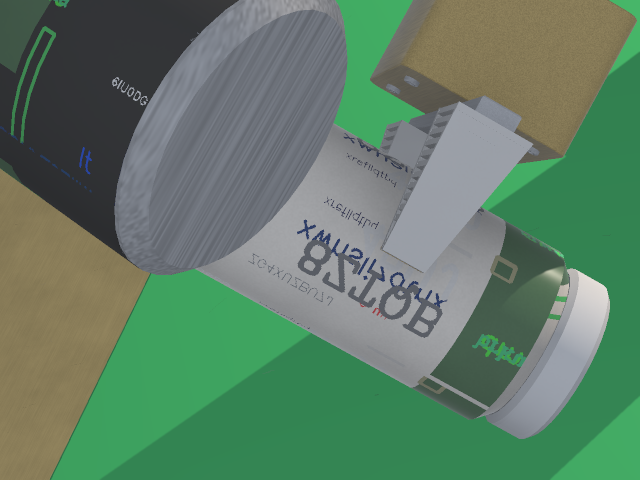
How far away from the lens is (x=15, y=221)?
2.233m

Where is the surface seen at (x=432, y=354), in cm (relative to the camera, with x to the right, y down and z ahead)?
(3.5, 3.6, 58.1)

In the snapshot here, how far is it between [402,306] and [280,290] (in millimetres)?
38

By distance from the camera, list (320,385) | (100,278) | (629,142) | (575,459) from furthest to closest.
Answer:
(100,278)
(629,142)
(320,385)
(575,459)

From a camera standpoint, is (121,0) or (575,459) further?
(575,459)

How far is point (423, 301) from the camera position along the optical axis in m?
0.575

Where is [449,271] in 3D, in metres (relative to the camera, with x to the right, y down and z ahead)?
(0.040, 0.010, 0.576)

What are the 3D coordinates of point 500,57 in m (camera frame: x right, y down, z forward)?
(0.055, -0.056, 0.573)

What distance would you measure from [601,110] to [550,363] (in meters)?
0.269

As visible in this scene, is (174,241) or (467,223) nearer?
(174,241)

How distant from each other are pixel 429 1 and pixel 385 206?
67 millimetres

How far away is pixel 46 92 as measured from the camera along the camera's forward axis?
350mm

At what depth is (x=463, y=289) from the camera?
576 millimetres

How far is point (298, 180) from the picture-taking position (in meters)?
0.392

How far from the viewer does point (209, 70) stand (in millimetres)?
341

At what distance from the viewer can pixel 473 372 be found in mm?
582

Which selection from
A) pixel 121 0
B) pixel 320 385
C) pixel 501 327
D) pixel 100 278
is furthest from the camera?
pixel 100 278

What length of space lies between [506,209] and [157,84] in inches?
18.49

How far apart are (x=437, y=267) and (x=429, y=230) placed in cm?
1.7

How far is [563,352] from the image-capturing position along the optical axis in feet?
1.912

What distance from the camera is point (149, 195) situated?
1.139 ft

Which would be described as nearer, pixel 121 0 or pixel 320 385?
pixel 121 0

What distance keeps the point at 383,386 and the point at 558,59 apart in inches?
8.00
